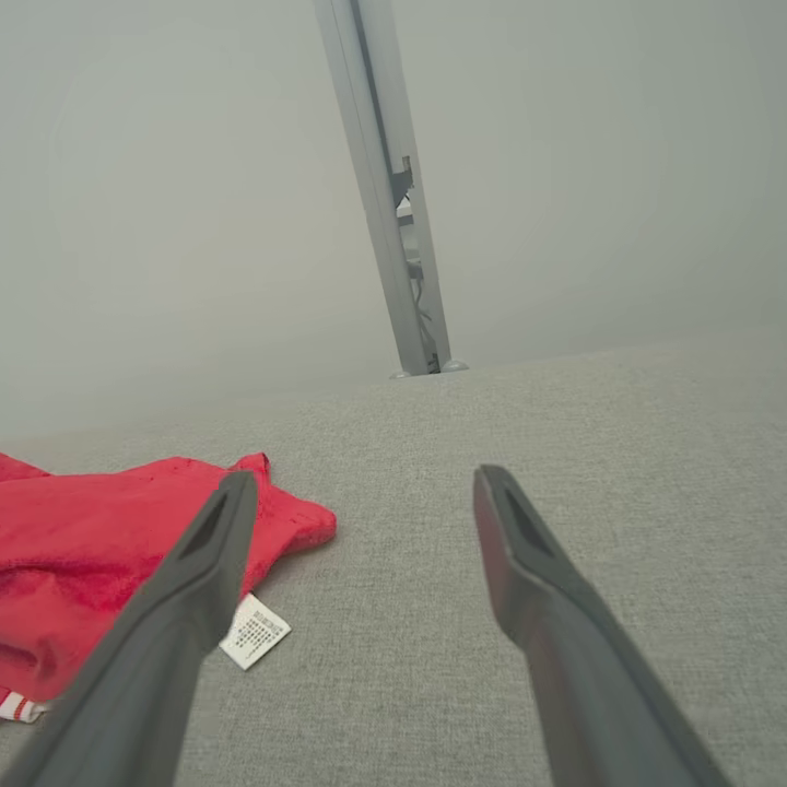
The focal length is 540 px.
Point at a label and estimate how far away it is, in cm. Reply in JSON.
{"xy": [258, 630], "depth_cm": 23.2}
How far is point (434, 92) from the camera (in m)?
0.555
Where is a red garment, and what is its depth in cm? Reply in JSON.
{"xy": [1, 553], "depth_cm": 23.6}
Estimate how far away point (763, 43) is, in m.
0.470
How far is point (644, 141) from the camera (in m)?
0.531
